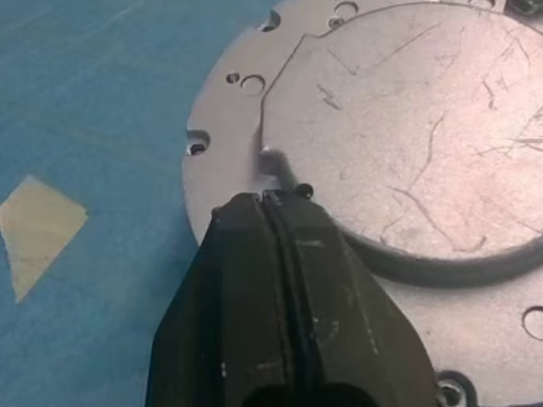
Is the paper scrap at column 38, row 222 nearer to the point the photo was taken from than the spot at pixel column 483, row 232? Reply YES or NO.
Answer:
NO
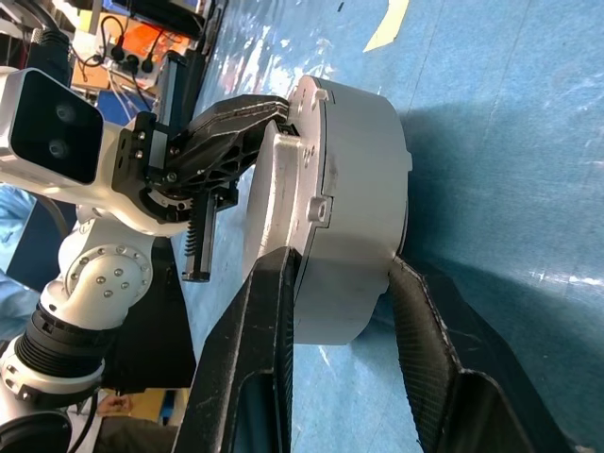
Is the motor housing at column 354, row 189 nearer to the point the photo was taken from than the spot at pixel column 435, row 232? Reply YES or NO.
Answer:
YES
